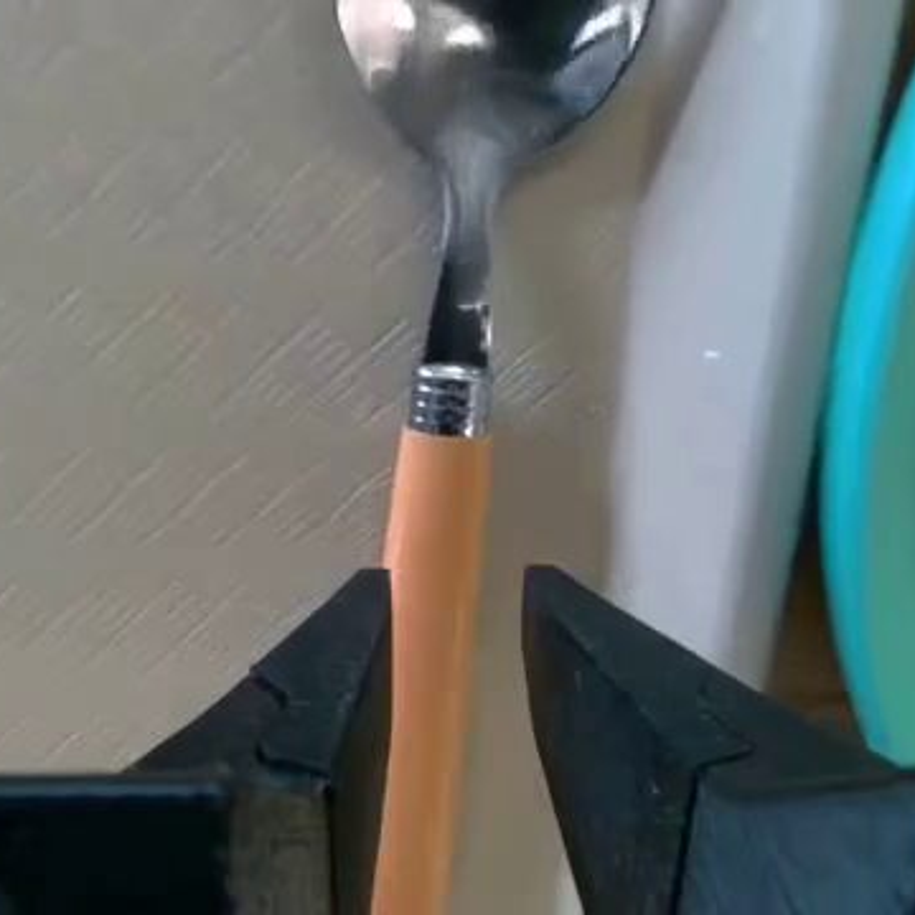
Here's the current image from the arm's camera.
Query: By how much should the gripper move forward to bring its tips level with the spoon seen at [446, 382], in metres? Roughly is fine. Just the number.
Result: 0.02
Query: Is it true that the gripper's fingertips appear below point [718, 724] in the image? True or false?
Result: false
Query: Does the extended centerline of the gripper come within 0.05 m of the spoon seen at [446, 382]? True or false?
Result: true
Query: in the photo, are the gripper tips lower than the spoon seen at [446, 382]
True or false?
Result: true
